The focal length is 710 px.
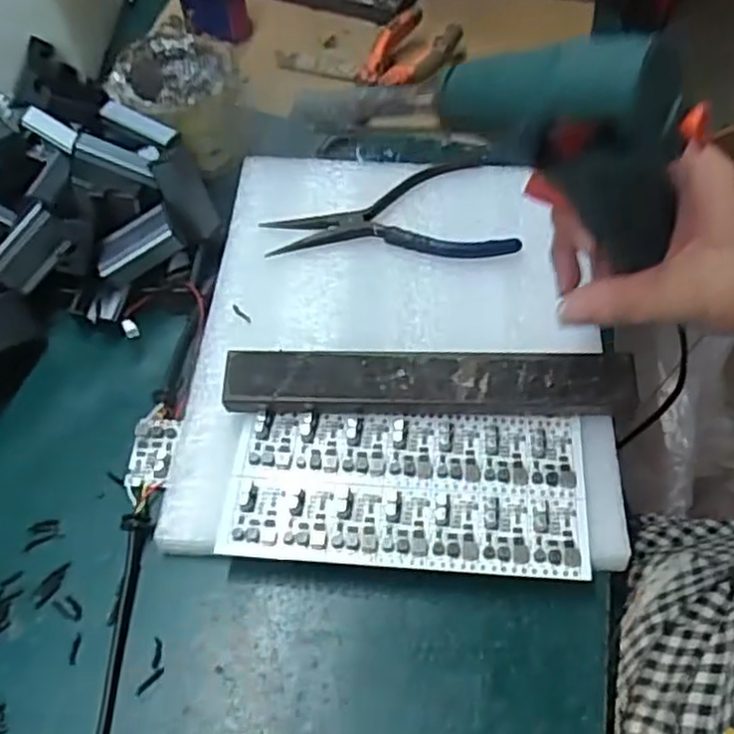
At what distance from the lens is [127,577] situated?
13.49 inches

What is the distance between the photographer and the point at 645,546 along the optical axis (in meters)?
0.450

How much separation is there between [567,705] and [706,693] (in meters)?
0.058

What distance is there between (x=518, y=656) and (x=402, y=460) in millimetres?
107

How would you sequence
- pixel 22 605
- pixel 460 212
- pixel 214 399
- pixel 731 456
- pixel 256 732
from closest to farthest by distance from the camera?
pixel 256 732 → pixel 22 605 → pixel 214 399 → pixel 460 212 → pixel 731 456

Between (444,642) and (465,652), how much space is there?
1.1 cm

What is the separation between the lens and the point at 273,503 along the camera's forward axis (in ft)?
1.129

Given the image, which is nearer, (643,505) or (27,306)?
(27,306)

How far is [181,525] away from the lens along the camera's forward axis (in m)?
0.342

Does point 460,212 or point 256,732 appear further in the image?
point 460,212

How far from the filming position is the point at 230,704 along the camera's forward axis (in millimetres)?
308

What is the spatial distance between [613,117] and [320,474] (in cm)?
20.4

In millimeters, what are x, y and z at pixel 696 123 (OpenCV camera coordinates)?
(115, -84, 249)

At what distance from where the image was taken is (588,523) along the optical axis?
1.085 ft

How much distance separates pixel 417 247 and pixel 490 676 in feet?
0.814

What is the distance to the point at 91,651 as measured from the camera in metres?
0.324

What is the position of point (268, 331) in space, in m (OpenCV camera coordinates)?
(-0.055, -0.019, 0.406)

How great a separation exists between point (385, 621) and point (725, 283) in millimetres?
212

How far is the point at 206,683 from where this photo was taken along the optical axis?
1.029ft

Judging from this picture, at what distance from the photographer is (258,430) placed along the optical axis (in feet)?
1.203

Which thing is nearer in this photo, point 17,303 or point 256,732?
point 256,732

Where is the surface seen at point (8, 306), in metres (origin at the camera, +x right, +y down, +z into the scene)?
(-0.198, -0.032, 0.411)

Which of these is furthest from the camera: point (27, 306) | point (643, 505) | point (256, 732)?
point (643, 505)
